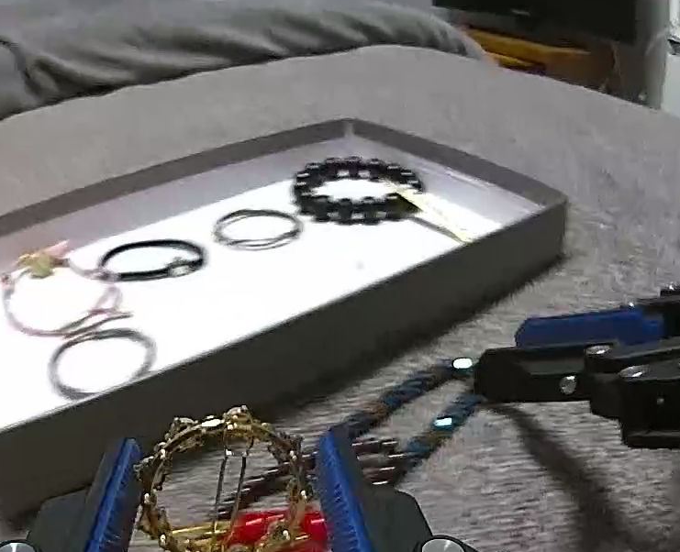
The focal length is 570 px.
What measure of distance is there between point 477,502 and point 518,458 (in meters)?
0.025

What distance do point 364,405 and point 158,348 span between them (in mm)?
92

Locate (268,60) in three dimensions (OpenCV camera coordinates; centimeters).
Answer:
(-10.0, -33.2, 82.4)

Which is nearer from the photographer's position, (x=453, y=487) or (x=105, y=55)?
(x=453, y=487)

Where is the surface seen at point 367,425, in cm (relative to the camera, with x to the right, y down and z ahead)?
(1.0, 5.1, 19.0)

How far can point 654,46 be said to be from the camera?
118.4 cm

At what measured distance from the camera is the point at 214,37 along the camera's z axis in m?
0.776

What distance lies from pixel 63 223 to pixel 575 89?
652 millimetres

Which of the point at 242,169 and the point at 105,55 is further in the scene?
the point at 105,55

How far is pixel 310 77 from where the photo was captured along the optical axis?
2.329 ft

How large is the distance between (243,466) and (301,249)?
155 millimetres

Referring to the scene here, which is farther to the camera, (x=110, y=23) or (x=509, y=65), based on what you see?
(x=509, y=65)

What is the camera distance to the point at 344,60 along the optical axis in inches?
31.63

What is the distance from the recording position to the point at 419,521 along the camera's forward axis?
9.1cm

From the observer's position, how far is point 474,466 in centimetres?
17.4

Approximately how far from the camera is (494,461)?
176mm

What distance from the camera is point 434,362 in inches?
8.66

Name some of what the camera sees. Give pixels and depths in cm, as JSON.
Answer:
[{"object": "grey tray", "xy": [12, 447], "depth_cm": 13.7}]
